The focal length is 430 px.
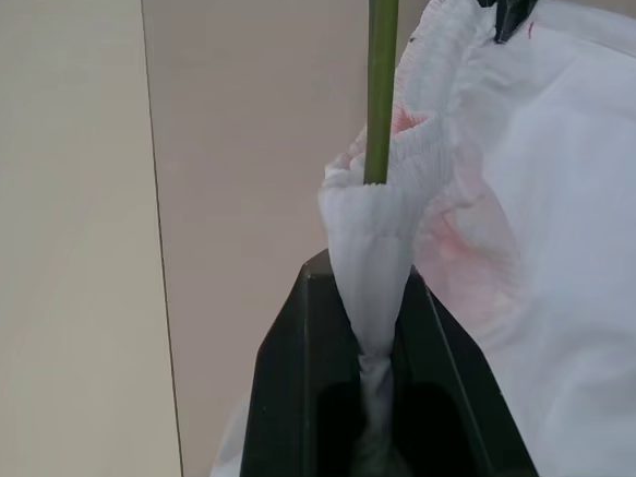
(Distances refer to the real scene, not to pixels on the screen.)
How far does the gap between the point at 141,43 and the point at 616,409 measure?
1.374 ft

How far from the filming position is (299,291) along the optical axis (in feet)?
0.221

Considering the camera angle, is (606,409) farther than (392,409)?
Yes

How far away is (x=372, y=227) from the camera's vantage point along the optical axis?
0.203 ft

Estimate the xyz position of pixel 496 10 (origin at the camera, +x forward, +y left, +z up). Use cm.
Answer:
(22.7, -9.5, 12.1)

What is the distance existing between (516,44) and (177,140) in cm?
23.7

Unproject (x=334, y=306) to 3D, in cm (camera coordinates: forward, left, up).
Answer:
(6.4, -0.2, -1.0)

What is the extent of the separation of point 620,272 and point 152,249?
0.920 feet

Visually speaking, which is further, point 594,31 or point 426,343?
point 594,31

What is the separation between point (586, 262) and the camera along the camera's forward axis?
19.5cm

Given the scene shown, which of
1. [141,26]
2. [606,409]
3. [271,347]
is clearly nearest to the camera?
[271,347]

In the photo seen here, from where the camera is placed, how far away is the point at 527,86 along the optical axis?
8.88 inches

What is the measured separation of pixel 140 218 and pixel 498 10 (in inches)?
10.58

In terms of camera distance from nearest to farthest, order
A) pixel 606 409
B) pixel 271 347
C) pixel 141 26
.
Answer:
1. pixel 271 347
2. pixel 606 409
3. pixel 141 26

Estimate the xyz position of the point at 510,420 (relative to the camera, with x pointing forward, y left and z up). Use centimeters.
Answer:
(5.9, -2.7, -2.5)

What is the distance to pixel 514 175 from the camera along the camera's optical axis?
0.213 metres

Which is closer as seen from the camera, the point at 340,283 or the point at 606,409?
the point at 340,283

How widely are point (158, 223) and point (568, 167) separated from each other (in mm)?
263

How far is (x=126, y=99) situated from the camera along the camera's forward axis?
0.360m

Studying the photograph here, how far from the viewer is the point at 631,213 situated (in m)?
0.200

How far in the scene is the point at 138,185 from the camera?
0.330 meters

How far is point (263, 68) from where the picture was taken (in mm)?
316

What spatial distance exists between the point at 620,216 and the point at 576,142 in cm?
4.2
